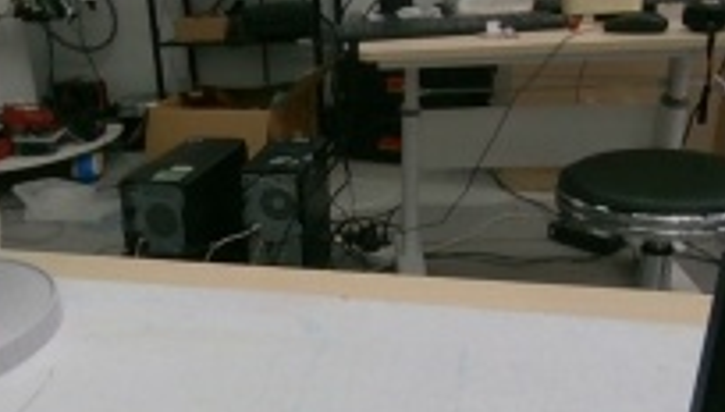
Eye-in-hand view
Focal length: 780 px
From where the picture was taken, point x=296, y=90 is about 2.763 meters away.
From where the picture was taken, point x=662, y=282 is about 1.370 meters away.
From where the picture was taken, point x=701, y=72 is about 1.807 meters away.
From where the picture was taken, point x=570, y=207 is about 1.265 meters away.
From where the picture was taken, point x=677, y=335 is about 0.416 meters away.
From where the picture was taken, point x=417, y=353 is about 0.399 meters away.
